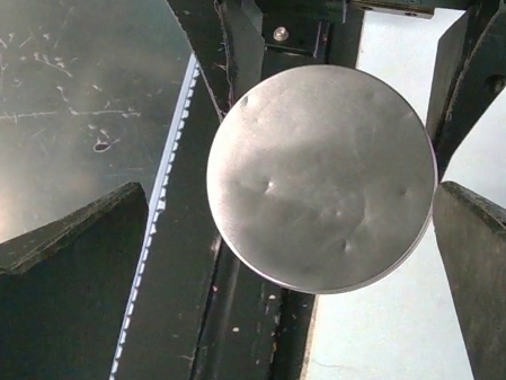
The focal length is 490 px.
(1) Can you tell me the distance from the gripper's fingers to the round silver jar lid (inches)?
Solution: 1.0 inches
